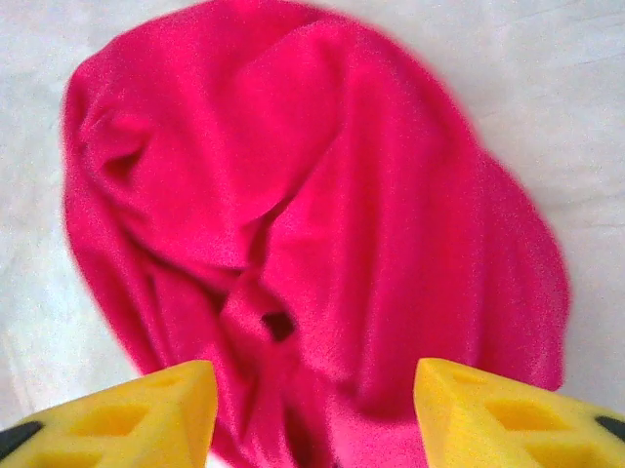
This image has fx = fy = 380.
From the look of it, the spot at pixel (24, 66) is 0.414 m from the camera.
In camera coordinates, the spot at pixel (110, 409) has a depth of 0.071 m.
In camera coordinates, the spot at pixel (570, 144) has a depth of 0.179 m.
The spot at pixel (390, 139) lies at roughly 0.156 m from the camera.
Out of the spot at pixel (241, 235) and the spot at pixel (511, 394), the one further from the camera is the spot at pixel (241, 235).
Taking depth into account, the spot at pixel (511, 394) and the spot at pixel (241, 235) are 0.162 m apart.
The spot at pixel (145, 218) sits 0.238 m from the camera.
Going straight from the spot at pixel (390, 139) to the spot at pixel (145, 218) covers 0.160 m.
